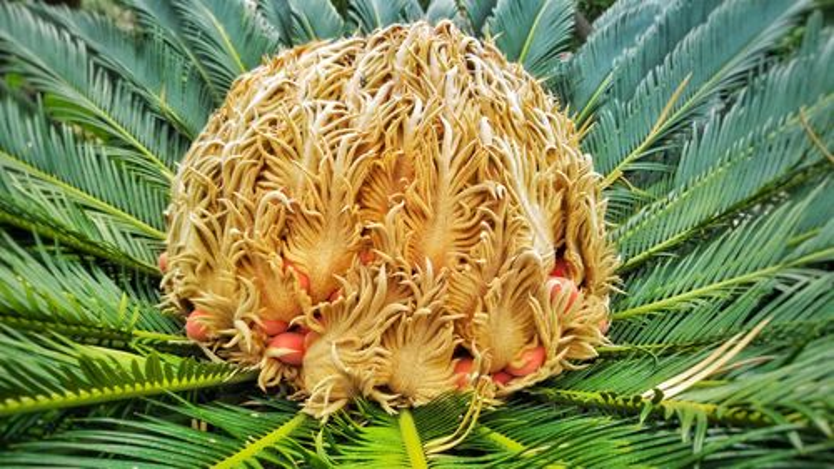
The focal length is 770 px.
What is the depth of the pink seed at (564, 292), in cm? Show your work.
Edge pixels: (564, 277), (565, 310)
Physical size ~ 2.2 cm
Apparent size = sqrt((565 - 564)**2 + (310 - 277)**2) = 33 px
Distance = focal length * physical size / apparent size = 770 * 2.2 / 33 = 51.3 cm
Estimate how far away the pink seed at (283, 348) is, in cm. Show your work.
Edge pixels: (266, 349), (305, 349)
Physical size ~ 2.5 cm
Apparent size = 305 - 266 = 39 px
Distance = focal length * physical size / apparent size = 770 * 2.5 / 39 = 49.4 cm
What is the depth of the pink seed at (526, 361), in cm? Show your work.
Edge pixels: (512, 376), (544, 348)
Physical size ~ 2.8 cm
Apparent size = sqrt((544 - 512)**2 + (376 - 348)**2) = 43 px
Distance = focal length * physical size / apparent size = 770 * 2.8 / 43 = 50.1 cm
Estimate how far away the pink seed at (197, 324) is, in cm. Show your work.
Edge pixels: (193, 310), (200, 342)
Physical size ~ 2.2 cm
Apparent size = sqrt((200 - 193)**2 + (342 - 310)**2) = 33 px
Distance = focal length * physical size / apparent size = 770 * 2.2 / 33 = 51.3 cm
